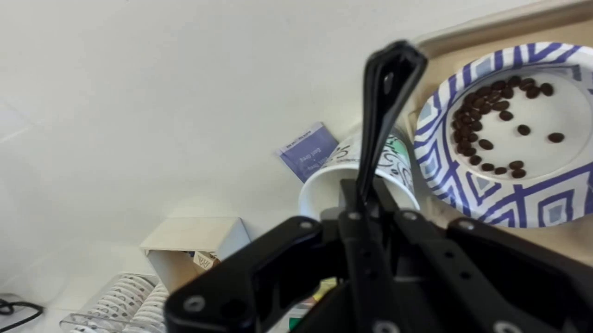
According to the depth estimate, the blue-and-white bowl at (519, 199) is 29.3 centimeters from the camera.
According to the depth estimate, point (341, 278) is 11.1 centimeters from the camera.
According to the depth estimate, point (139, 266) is 60.8 centimeters from the camera.
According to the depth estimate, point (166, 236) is 45.9 centimeters from the camera.
